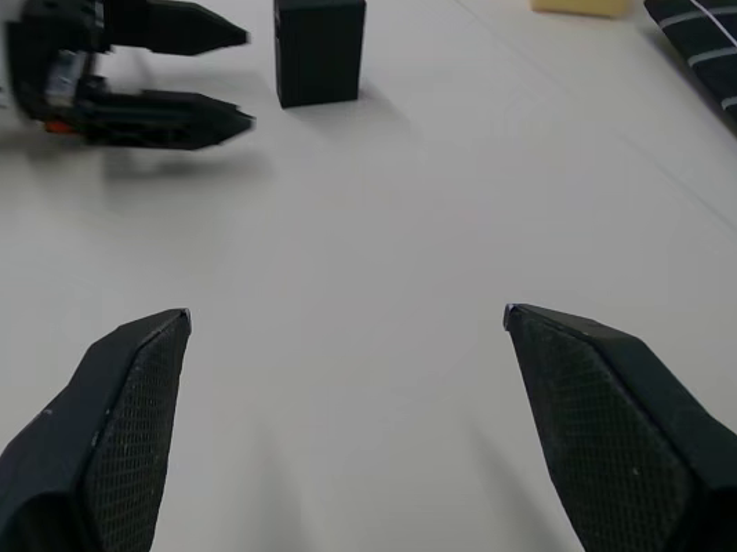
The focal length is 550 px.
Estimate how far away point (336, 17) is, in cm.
27.5
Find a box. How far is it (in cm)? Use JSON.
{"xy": [318, 46], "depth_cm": 28.6}
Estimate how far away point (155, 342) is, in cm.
8.2
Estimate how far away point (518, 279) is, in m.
0.23
